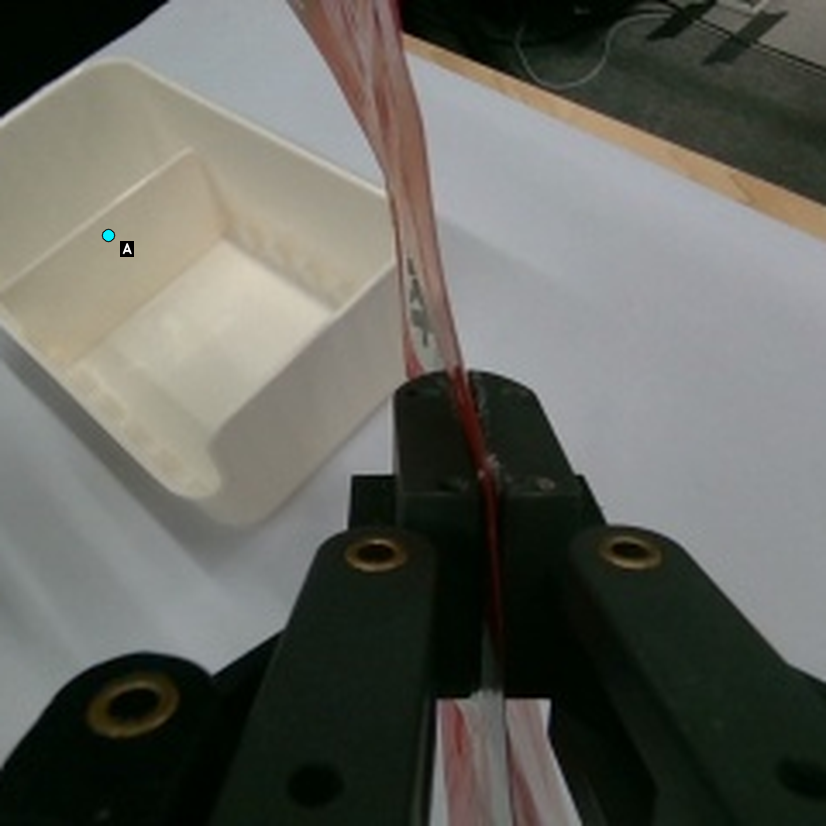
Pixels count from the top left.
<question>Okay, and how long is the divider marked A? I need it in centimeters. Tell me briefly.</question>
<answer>Around 12.2 centimetres long.</answer>
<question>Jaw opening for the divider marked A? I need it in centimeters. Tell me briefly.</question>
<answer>I'd estimate 5.1 centimetres.</answer>
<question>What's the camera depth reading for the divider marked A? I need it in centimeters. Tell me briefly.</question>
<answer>Around 38.0 centimetres.</answer>
